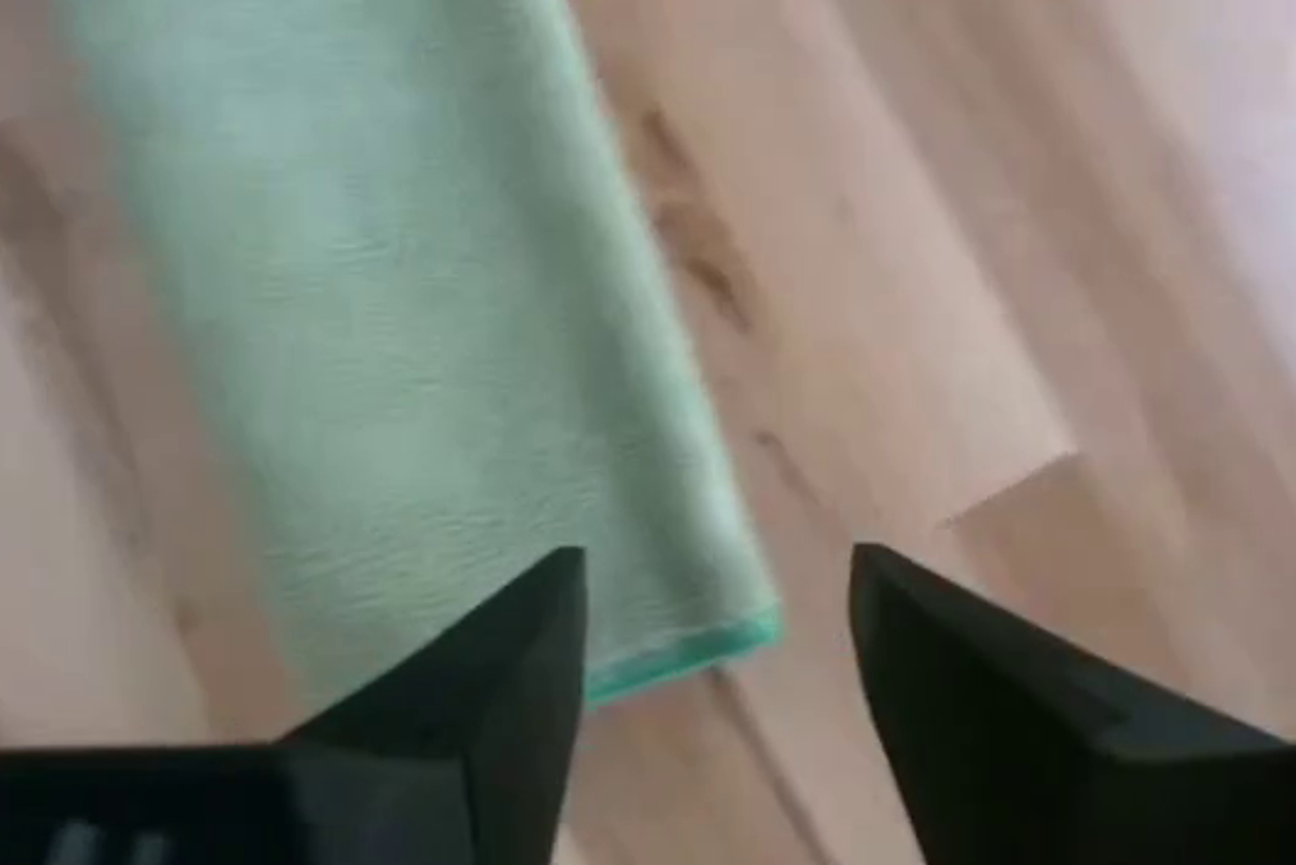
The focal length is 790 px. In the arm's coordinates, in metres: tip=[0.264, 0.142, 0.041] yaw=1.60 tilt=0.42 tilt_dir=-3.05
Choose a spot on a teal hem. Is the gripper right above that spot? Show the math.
Teal hem: at (694, 653)
Where the gripper would land: (710, 552)
Error right in the image ~ -0.004 m
Error up in the image ~ -0.020 m
Image right, in the arm's axes = (cos(yaw), sin(yaw)) = (cos(1.60), sin(1.60)) = (-0.029, 1.000)
Image up, in the arm's axes = (-sin(yaw), cos(yaw)) = (-1.000, -0.029)
Move = error right * image right + error up * image up = -0.004 * (-0.029, 1.000) + (-0.020) * (-1.000, -0.029) = (0.020, -0.003) m
New position = tip + move = (0.264, 0.142) + (0.020, -0.003) = (0.284, 0.139) m
Distance to move = sqrt(0.020**2 + (-0.003)**2) = 0.02022 m
Lined up (within 0.02 m)? 0.02022 >= 0.02, so no
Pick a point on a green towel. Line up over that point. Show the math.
Green towel: at (378, 192)
Where the gripper would land: (710, 552)
Error right in the image ~ -0.067 m
Error up in the image ~ 0.072 m
Image right, in the arm's axes = (cos(yaw), sin(yaw)) = (cos(1.60), sin(1.60)) = (-0.029, 1.000)
Image up, in the arm's axes = (-sin(yaw), cos(yaw)) = (-1.000, -0.029)
Move = error right * image right + error up * image up = -0.067 * (-0.029, 1.000) + 0.072 * (-1.000, -0.029) = (-0.070, -0.069) m
New position = tip + move = (0.264, 0.142) + (-0.070, -0.069) = (0.194, 0.073) m
Distance to move = sqrt((-0.070)**2 + (-0.069)**2) = 0.098 m
Already lined up (within 0.02 m)? 0.098 >= 0.02, so no
